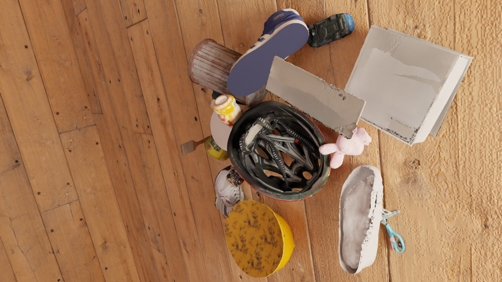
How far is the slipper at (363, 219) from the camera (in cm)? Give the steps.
Edge pixels: (362, 165), (358, 272)
Real span across the line of sight ≈ 24.1 cm
Span in pixels = √((362 − 358)² + (272 − 165)²) = 107 px
Focal length ≈ 360 px
Depth = focal length × real span ÷ span in pixels = 360 × 24.1 ÷ 107 = 81.1 cm
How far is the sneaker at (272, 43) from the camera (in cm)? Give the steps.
Edge pixels: (301, 16), (228, 90)
Real span across the line of sight ≈ 24.4 cm
Span in pixels = √((301 − 228)² + (90 − 16)²) = 104 px
Depth = focal length × real span ÷ span in pixels = 360 × 24.4 ÷ 104 = 84.5 cm
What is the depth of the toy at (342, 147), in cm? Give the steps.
Edge pixels: (321, 154), (364, 128)
Real span across the line of sight ≈ 11.0 cm
Span in pixels = √((364 − 321)² + (154 − 128)²) = 50 px
Depth = focal length × real span ÷ span in pixels = 360 × 11.0 ÷ 50 = 79.2 cm
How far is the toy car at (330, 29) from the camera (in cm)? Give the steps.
Edge pixels: (307, 41), (354, 22)
Real span across the line of sight ≈ 10.7 cm
Span in pixels = √((354 − 307)² + (41 − 22)²) = 51 px
Depth = focal length × real span ÷ span in pixels = 360 × 10.7 ÷ 51 = 75.5 cm
